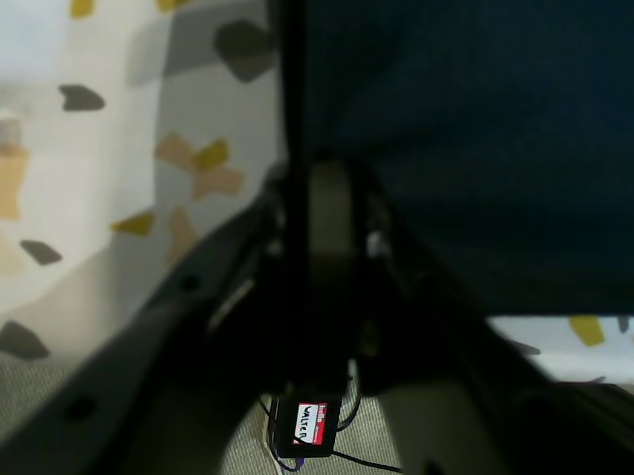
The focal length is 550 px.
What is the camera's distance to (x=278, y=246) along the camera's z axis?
0.096 meters

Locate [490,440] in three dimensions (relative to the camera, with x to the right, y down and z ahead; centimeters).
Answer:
(1.9, 2.3, 6.1)

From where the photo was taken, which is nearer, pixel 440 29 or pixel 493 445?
pixel 493 445

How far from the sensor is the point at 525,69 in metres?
0.145

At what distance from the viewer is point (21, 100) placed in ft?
0.386

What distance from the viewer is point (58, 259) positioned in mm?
126

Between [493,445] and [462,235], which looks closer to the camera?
[493,445]

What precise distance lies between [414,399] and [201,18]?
0.096 meters

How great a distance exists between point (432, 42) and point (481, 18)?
0.051ft

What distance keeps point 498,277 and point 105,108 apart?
4.48 inches

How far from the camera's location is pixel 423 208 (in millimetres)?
146

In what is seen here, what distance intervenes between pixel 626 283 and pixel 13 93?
0.582ft

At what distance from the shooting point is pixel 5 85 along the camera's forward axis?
0.382 ft

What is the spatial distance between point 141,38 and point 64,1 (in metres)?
0.017

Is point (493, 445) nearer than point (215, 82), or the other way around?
point (493, 445)

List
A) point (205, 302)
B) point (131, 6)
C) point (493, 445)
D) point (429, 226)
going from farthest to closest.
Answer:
point (429, 226) → point (131, 6) → point (205, 302) → point (493, 445)

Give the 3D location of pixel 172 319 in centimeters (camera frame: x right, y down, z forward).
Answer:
(-2.0, 1.1, 7.7)

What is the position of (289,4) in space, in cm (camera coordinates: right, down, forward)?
(-0.6, -5.4, 12.5)

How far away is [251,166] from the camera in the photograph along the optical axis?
13.5cm

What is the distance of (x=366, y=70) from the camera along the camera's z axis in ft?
0.427

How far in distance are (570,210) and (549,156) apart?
19 mm

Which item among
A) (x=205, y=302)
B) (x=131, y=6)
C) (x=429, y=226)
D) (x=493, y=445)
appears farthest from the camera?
(x=429, y=226)

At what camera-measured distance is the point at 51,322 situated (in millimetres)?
128
